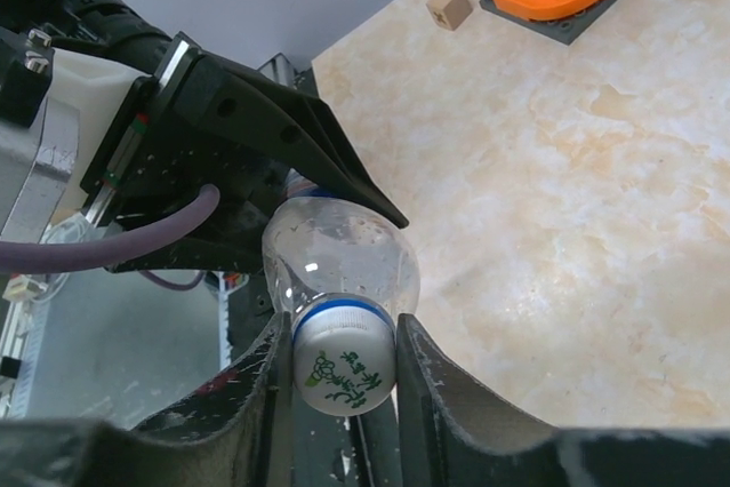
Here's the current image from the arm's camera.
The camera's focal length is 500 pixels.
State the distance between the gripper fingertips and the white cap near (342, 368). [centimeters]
Looks like 2.4 centimeters.
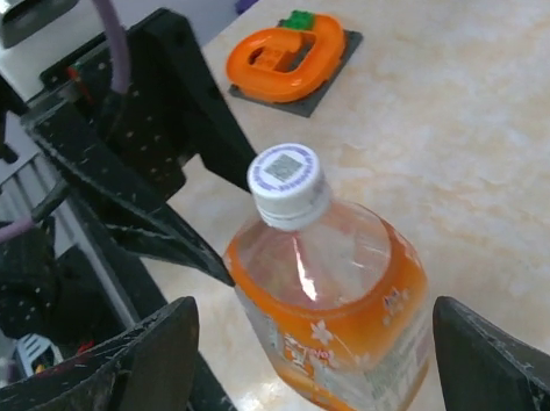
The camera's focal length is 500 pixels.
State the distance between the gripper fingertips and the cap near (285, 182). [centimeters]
Looks like 6.1 centimeters.
